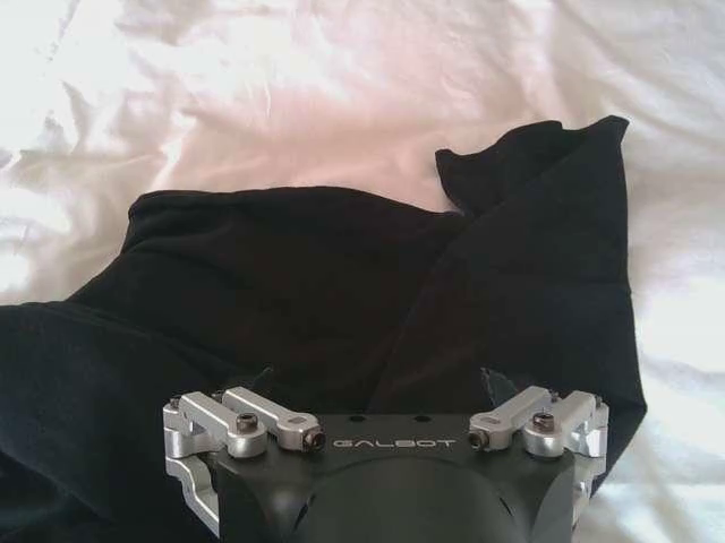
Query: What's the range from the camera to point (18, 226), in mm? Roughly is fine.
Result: 286 mm.
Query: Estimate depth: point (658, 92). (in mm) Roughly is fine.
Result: 380 mm.
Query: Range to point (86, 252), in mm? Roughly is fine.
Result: 279 mm.
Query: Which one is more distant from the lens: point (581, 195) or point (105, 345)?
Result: Point (581, 195).
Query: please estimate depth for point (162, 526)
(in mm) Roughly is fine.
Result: 193 mm.
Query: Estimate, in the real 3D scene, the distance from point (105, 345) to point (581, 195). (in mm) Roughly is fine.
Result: 296 mm.
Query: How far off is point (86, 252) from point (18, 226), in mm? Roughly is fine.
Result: 52 mm.
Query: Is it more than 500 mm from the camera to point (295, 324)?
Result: No.
